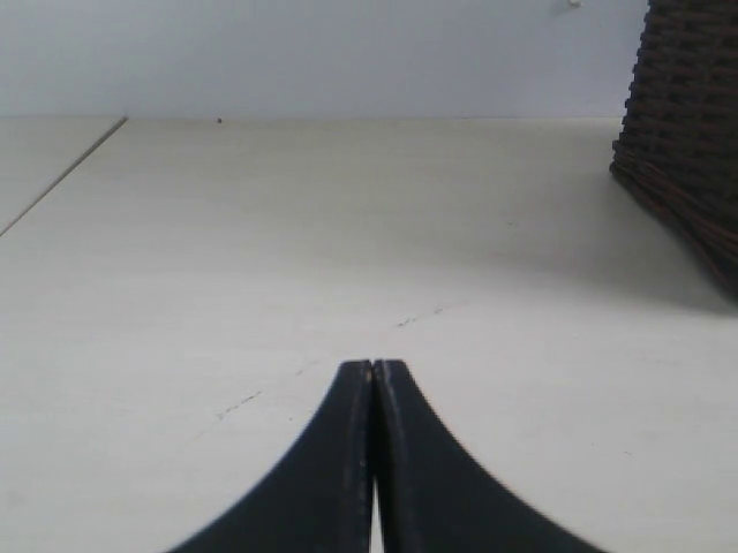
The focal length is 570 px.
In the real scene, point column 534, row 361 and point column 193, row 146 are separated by 43 centimeters, point to point.
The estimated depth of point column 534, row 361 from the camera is 35 centimeters.
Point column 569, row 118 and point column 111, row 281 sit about 51 centimeters from each other.
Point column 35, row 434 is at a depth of 31 centimeters.
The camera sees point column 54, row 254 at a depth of 45 centimeters.
